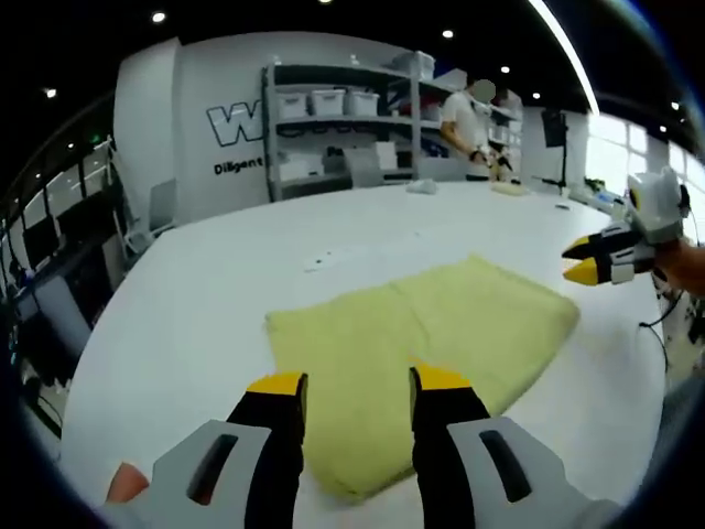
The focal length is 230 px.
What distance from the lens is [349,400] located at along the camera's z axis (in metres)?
0.167

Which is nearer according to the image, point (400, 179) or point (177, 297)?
point (177, 297)

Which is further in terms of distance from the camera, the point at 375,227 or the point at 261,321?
the point at 375,227

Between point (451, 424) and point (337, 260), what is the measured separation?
35.8cm

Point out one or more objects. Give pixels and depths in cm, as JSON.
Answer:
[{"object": "yellow-green garment", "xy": [424, 347], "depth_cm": 21.7}, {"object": "white worktop", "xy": [220, 287], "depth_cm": 33.9}]

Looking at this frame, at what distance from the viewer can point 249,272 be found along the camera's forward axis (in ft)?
1.242

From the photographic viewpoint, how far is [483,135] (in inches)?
53.97

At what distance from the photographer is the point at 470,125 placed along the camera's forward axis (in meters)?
1.320

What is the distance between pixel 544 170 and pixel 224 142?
558.8 cm

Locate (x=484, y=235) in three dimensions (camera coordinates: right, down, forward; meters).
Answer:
(0.302, -0.068, 0.498)

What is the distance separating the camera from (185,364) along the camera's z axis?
19.5 cm

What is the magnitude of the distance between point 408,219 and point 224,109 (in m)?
2.385

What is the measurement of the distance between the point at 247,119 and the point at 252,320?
2484 mm

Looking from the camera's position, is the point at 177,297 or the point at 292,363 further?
the point at 177,297

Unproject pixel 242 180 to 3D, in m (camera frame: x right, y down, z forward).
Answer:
(-1.208, -0.882, 2.152)

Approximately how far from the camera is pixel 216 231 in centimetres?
59.8

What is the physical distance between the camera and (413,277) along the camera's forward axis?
1.130 feet

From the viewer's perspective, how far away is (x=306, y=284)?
0.340 meters
